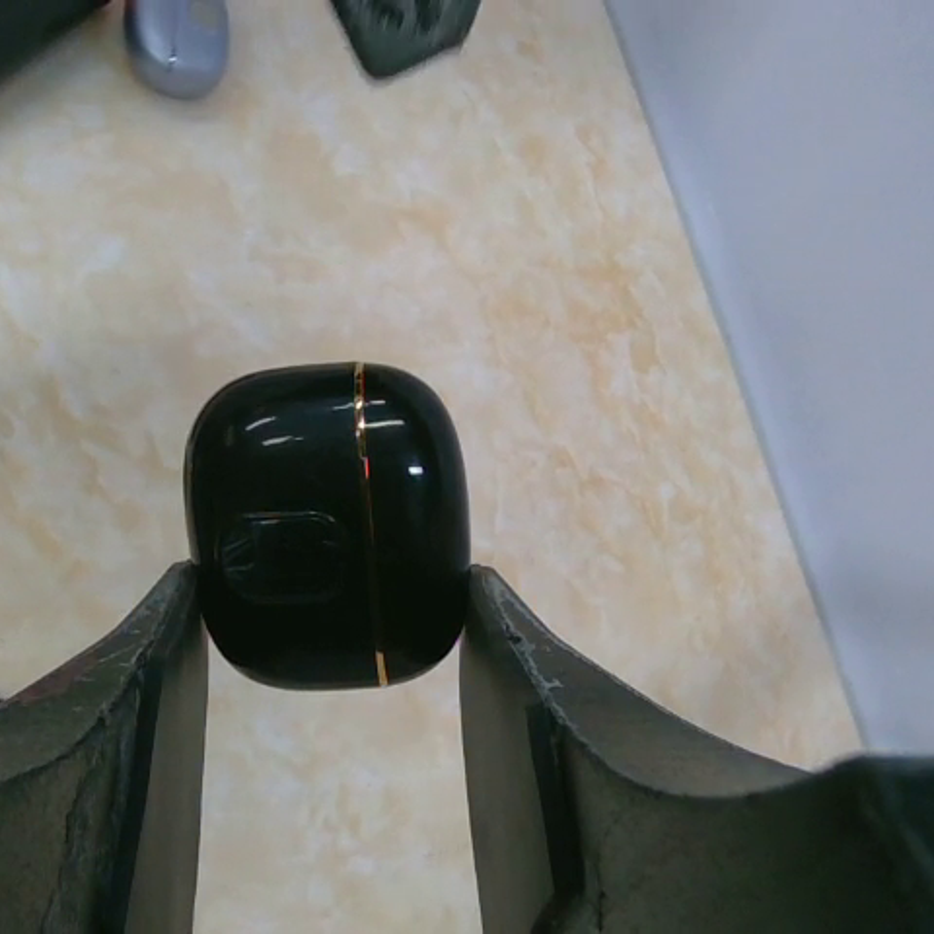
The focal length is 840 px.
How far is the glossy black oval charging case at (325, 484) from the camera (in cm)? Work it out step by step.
Real size ≈ 5.0 cm
Endpoints: (318, 367), (338, 687)
Apparent size = sqrt((338 - 318)^2 + (687 - 367)^2) = 321 px
Depth = focal length * real size / apparent size = 840 * 5.0 / 321 = 13.1 cm
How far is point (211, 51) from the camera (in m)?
0.380
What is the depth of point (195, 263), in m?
0.382
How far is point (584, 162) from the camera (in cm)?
53.2
